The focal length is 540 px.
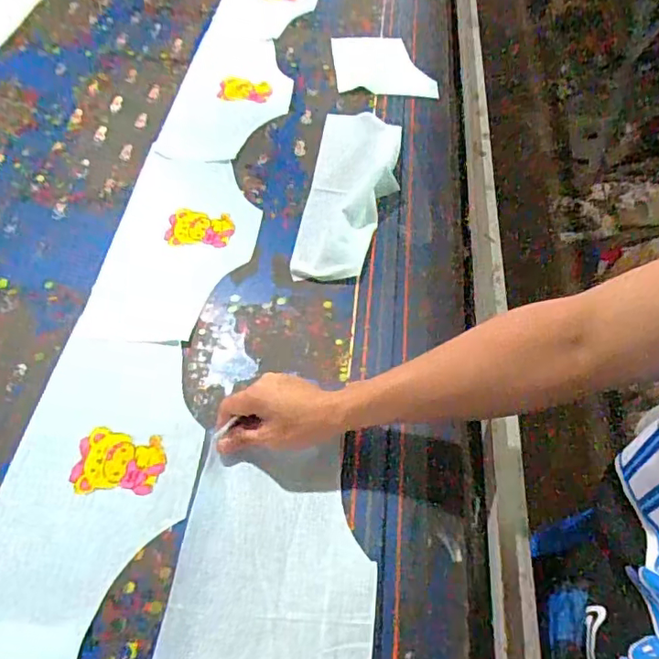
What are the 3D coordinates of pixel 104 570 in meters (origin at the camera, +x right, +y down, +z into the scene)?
(-0.200, 0.217, 0.509)

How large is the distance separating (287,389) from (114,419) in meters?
0.20

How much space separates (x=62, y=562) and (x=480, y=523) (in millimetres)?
388

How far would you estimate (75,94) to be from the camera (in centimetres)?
87.2

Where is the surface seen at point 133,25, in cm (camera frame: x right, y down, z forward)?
(-33.6, -52.9, 97.6)

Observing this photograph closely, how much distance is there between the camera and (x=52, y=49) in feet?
3.08

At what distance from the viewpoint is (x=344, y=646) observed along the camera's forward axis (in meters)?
0.47

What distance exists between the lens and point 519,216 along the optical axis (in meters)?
1.94

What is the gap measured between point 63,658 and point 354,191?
1.988ft

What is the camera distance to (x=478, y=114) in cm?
87.0

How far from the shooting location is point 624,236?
5.998 feet

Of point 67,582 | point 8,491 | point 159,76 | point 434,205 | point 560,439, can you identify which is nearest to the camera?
point 560,439

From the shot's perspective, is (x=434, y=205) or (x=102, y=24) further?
(x=102, y=24)

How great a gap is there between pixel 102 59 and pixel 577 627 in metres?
1.03

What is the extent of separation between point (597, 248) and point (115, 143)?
1.65 m

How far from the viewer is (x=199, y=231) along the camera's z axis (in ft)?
2.39

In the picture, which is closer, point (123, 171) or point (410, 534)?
point (410, 534)

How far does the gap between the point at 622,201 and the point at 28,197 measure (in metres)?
1.88

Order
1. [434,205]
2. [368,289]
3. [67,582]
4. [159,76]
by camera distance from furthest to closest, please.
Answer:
[159,76], [434,205], [368,289], [67,582]

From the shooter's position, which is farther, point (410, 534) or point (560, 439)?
point (410, 534)

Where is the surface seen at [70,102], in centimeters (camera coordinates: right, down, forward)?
(-38.9, -34.3, 86.0)

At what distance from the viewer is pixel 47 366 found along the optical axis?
63.0 centimetres

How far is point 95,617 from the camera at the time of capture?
48.8cm
